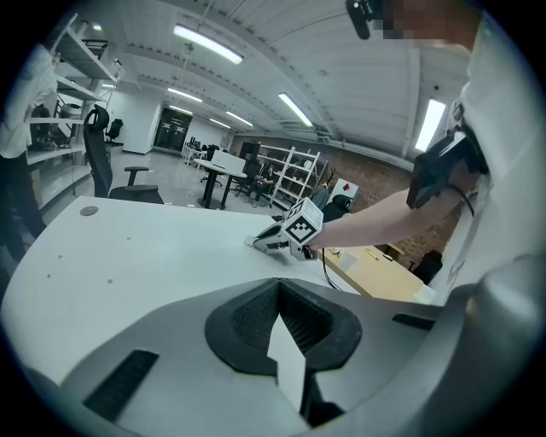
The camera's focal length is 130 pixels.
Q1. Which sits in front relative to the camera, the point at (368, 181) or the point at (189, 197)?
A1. the point at (189, 197)

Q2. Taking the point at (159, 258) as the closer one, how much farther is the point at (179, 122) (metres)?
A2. ~4.23 m

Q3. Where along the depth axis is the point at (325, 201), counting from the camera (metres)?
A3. ~3.19 m

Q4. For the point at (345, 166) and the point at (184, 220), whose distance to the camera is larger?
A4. the point at (345, 166)

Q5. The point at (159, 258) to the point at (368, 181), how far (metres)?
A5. ~3.98 m

